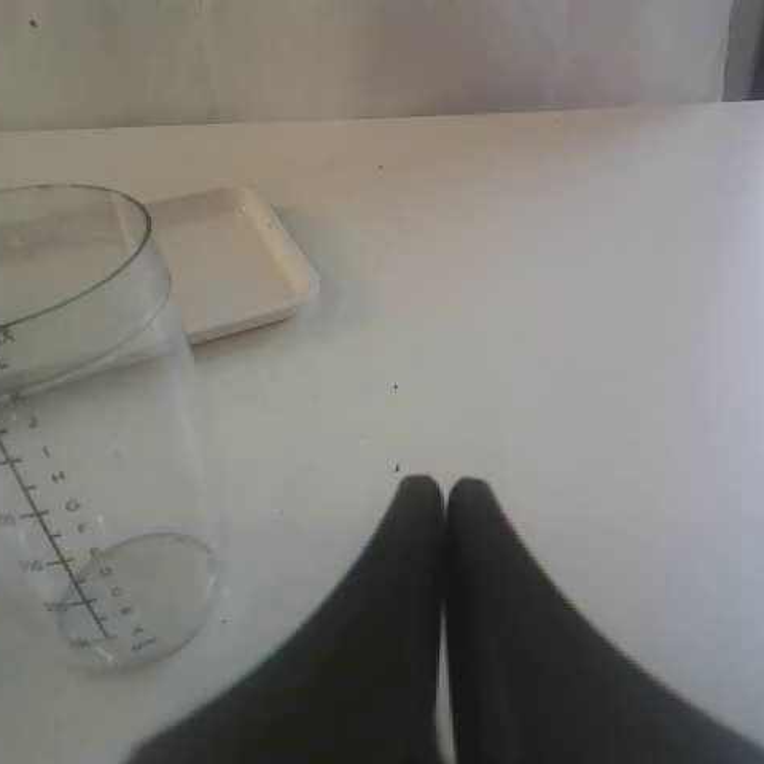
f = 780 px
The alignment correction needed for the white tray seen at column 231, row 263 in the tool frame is 13 cm left and 6 cm down.
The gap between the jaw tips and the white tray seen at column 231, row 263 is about 43 cm.
